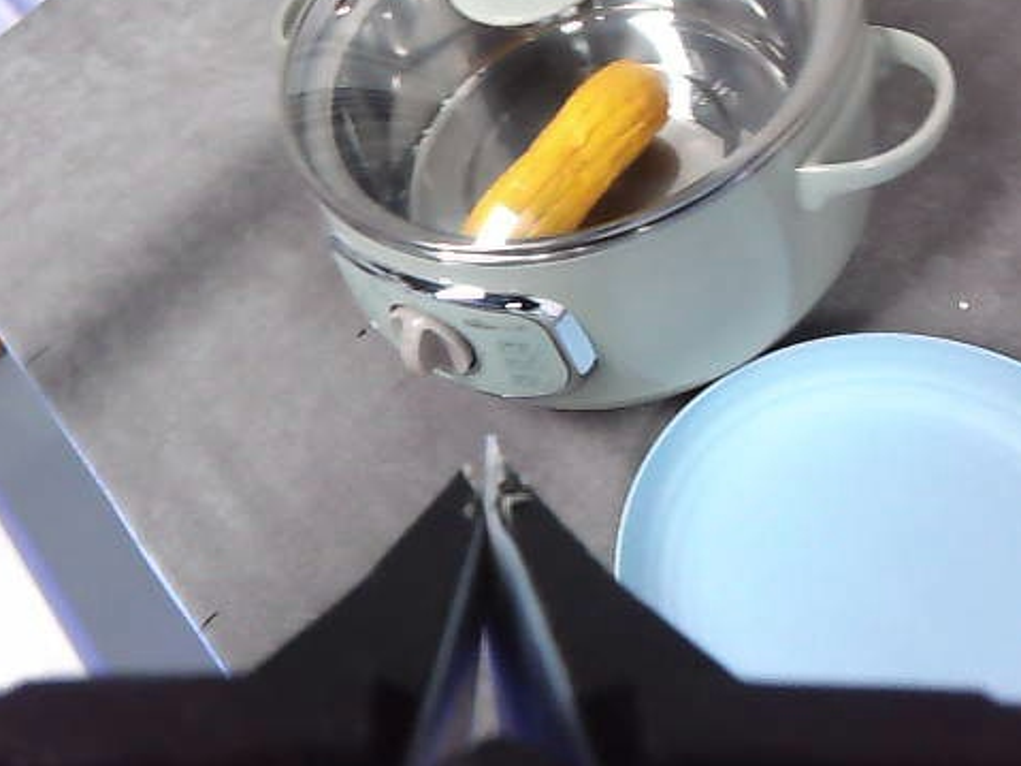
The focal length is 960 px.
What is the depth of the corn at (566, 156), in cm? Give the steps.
Physical size ≈ 3.9 cm
Edge pixels: (539, 133), (605, 191)
Apparent size = √((605 − 539)² + (191 − 133)²) = 88 px
Depth = focal length × physical size ÷ apparent size = 960 × 3.9 ÷ 88 = 42.5 cm
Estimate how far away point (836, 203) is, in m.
0.36
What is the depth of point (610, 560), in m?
0.40
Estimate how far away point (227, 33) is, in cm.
69.1
